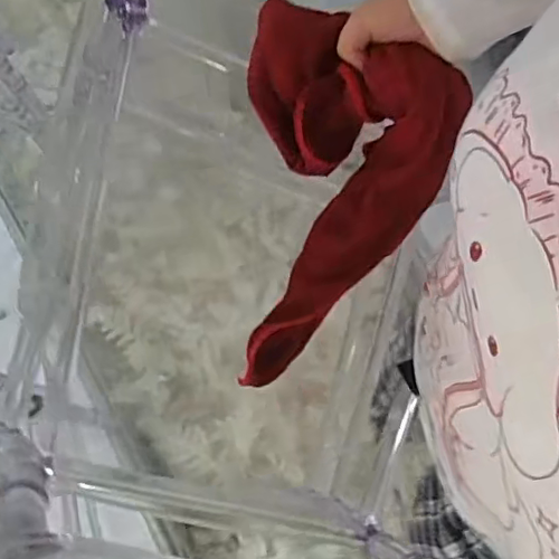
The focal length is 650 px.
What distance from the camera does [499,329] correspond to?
0.837ft

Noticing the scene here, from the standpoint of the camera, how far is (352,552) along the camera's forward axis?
49.1cm

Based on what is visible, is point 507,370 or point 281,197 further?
point 281,197

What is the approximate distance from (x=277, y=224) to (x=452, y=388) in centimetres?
128.5

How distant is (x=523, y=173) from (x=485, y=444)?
0.12 m

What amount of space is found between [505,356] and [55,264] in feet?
4.50

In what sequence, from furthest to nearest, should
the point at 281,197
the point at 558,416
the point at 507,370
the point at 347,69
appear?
the point at 281,197, the point at 347,69, the point at 507,370, the point at 558,416

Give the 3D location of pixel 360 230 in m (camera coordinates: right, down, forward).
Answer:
(0.060, -0.036, 0.487)

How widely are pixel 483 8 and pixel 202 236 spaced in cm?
122.3

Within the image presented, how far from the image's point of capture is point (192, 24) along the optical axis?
5.708 ft

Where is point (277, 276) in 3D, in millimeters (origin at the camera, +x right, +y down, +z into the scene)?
(-4, -6, 1531)

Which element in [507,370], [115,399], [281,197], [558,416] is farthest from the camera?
[281,197]

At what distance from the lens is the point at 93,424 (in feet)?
4.67

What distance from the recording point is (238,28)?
70.62 inches

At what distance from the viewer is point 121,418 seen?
57.55 inches

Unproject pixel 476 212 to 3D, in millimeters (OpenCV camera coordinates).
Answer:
(81, -27, 269)

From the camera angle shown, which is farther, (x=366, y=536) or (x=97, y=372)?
(x=97, y=372)

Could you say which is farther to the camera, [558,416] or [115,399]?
[115,399]

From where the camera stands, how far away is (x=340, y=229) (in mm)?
487

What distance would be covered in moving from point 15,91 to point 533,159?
1.22 meters

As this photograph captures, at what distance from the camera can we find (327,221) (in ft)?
1.61

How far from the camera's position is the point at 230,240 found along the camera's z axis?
1606 mm
